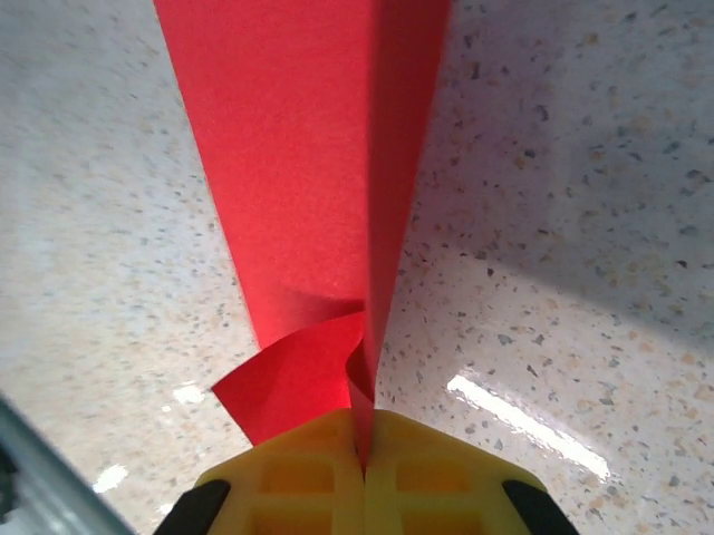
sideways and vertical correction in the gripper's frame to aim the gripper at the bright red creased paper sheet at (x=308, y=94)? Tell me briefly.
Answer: You'd move 1.8 cm to the left and 6.1 cm up.
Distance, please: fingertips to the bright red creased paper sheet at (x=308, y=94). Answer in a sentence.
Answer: The straight-line distance between the gripper tips and the bright red creased paper sheet at (x=308, y=94) is 10.6 cm.
